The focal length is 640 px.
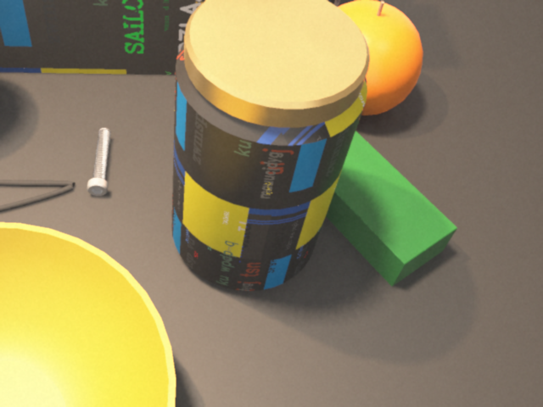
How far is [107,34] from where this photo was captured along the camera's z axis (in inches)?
17.30

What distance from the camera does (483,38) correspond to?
558mm

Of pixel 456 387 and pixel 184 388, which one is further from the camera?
pixel 456 387

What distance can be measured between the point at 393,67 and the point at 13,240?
25.8cm

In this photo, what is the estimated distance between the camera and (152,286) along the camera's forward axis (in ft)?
1.215

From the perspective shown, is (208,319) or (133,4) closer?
(208,319)

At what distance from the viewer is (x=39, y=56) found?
0.447m

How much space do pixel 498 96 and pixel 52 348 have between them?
38.2 cm

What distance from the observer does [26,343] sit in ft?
1.095

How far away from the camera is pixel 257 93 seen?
258mm

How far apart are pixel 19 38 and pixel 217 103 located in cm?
23.3

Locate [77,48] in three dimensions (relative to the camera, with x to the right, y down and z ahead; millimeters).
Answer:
(-135, -108, 446)

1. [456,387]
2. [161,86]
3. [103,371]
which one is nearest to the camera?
[103,371]

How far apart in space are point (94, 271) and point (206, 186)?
0.073 m

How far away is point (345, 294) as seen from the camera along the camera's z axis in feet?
1.262

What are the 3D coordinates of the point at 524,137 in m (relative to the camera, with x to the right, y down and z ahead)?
(0.193, -0.050, 0.489)

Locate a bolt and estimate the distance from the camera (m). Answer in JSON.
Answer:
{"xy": [100, 164], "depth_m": 0.405}

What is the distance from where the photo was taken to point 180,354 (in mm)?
348
